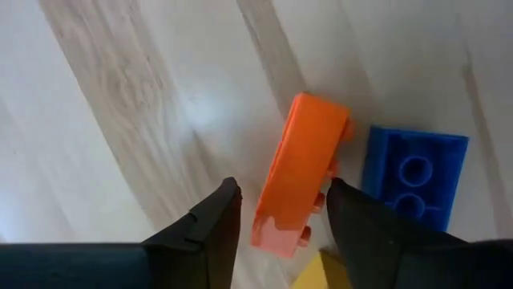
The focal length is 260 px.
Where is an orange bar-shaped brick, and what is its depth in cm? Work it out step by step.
Position in the image: (300, 172)
Endpoints: (274, 253), (327, 100)
Size in the image = sqrt((327 - 274)^2 + (253 - 100)^2) = 162 px
True size: about 6.7 cm
Depth = focal length * true size / size in the image = 260 * 6.7 / 162 = 10.8 cm
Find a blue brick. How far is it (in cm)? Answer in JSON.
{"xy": [413, 172], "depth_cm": 10.4}
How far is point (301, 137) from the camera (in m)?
0.100
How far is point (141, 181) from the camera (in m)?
0.134
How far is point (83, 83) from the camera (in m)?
0.127
